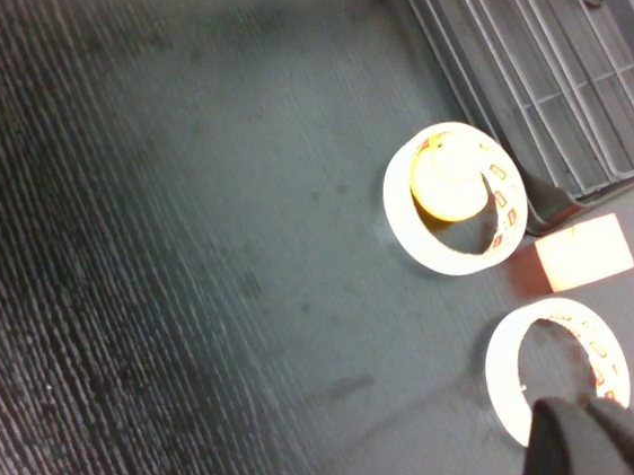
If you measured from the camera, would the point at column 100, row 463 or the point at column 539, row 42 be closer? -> The point at column 100, row 463
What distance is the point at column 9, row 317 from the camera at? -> 0.306 meters
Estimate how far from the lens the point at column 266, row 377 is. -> 0.349 meters
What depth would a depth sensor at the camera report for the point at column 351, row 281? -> 0.386 meters
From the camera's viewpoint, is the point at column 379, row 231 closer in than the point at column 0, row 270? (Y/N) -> N
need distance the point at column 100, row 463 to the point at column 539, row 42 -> 0.371 meters
